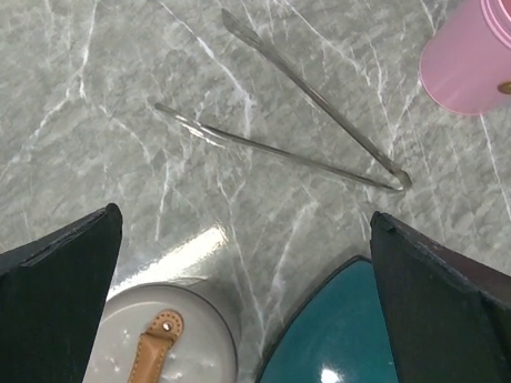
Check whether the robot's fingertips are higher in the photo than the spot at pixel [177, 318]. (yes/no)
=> yes
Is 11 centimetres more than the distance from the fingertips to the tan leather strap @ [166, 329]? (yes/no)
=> no
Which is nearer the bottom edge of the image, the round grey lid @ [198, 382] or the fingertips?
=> the round grey lid @ [198, 382]
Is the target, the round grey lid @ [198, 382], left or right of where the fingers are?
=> left
